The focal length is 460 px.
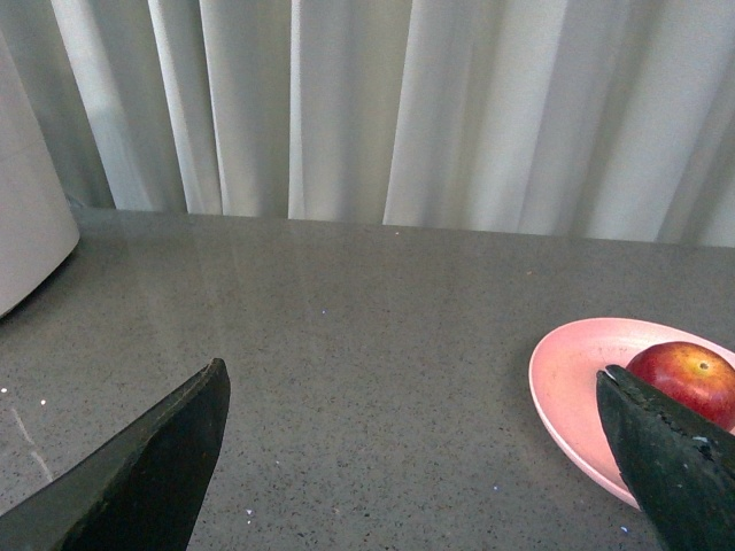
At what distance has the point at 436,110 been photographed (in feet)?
2.060

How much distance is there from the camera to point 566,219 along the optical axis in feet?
2.320

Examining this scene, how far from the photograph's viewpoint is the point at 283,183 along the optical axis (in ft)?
2.419

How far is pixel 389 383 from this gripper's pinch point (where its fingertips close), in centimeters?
34.1

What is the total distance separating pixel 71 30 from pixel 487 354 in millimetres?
688

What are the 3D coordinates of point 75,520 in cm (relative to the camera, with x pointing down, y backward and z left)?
(3.1, -5.9, 3.8)

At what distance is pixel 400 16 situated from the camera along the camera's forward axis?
0.582 metres

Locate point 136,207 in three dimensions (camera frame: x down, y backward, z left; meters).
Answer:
(-0.130, -0.784, 0.397)

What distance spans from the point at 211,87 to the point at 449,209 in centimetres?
39.0

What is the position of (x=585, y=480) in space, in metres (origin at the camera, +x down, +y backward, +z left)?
(0.152, -0.348, -0.167)

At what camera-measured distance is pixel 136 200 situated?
0.775 meters

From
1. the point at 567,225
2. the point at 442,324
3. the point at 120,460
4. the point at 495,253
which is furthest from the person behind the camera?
the point at 567,225

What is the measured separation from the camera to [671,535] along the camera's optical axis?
79 millimetres

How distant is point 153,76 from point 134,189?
0.616 ft

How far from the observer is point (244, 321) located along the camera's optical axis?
0.520m

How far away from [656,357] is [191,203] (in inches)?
26.93

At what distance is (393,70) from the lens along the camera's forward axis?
620 millimetres

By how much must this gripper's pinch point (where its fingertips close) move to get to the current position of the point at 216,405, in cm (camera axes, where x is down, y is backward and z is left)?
(0.4, 0.8, 4.0)

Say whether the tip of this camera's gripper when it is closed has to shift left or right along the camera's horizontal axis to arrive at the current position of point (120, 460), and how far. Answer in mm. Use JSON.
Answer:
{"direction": "left", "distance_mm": 46}

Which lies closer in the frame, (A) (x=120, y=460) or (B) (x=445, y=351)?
(A) (x=120, y=460)

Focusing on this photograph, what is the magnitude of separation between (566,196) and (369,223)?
30.4 centimetres

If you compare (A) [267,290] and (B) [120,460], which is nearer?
(B) [120,460]

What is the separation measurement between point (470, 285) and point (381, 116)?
277 millimetres

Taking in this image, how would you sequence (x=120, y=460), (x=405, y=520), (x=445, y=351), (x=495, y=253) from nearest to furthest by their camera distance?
(x=120, y=460)
(x=405, y=520)
(x=445, y=351)
(x=495, y=253)

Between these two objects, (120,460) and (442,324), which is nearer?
(120,460)

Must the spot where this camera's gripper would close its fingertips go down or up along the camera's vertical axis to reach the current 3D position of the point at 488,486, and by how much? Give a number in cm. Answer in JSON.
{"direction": "down", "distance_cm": 13.2}

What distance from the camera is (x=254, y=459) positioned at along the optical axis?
362 mm
